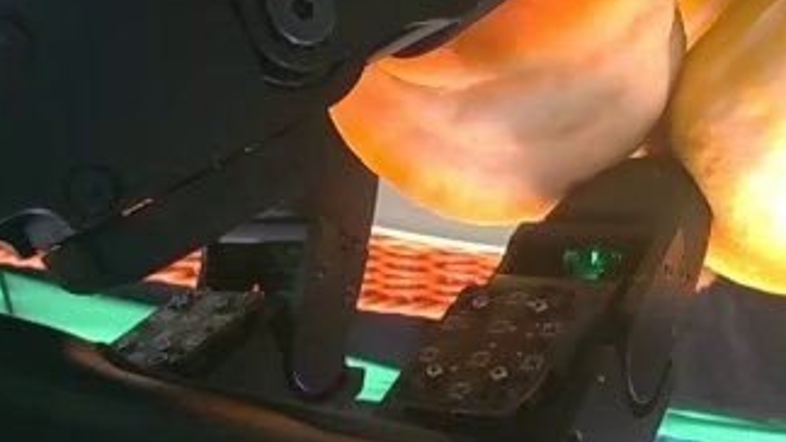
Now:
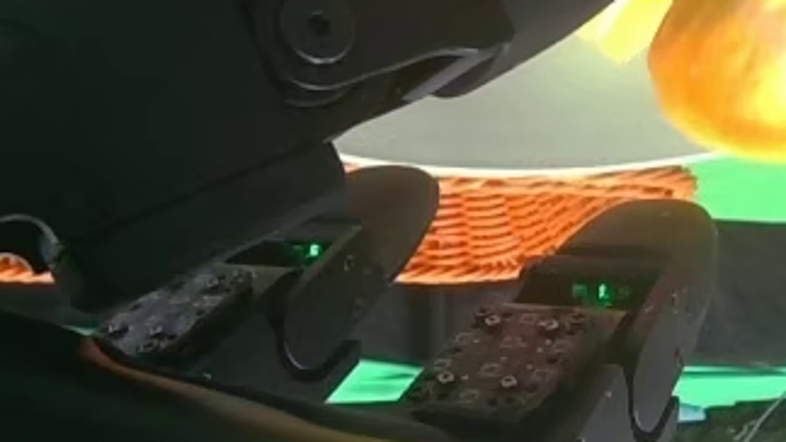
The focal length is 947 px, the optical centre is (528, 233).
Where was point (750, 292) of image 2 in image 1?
[775, 347]
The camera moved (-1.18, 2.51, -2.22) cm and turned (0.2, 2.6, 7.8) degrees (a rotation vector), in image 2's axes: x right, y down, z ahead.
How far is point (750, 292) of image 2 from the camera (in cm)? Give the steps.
Same point in image 1: (775, 347)
Lens distortion: small
With the camera's turn undone = (775, 347) rotated by (-0.2, -2.6, -7.8) degrees = (743, 318)
Parallax in y = 318 − 292 = 26 px
Pixels from centre = 318 − 233 = 85 px
Depth = (focal length × move down − pixels from centre × move ahead) ÷ parallax = (947 × 2.51 − 85 × (-2.22)) ÷ 26 = (2376.97 − (-188.7)) ÷ 26 = 2565.67 ÷ 26 = 98.7 cm
